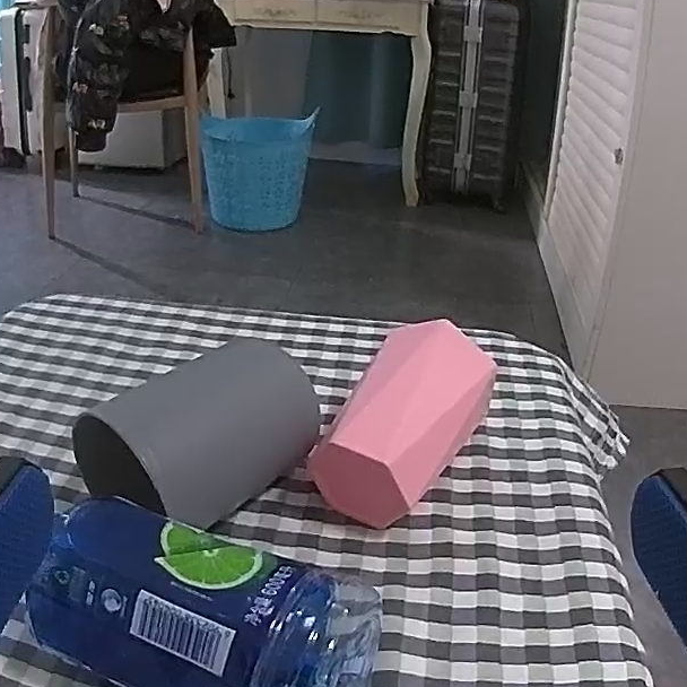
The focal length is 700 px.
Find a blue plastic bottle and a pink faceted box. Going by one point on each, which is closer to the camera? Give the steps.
Blue plastic bottle: at (261, 645), depth: about 17.8 cm
Pink faceted box: at (417, 401), depth: about 31.4 cm
Depths: 17.8 < 31.4
Answer: blue plastic bottle
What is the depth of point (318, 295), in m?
1.667
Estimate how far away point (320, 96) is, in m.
2.626
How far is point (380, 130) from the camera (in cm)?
260.6
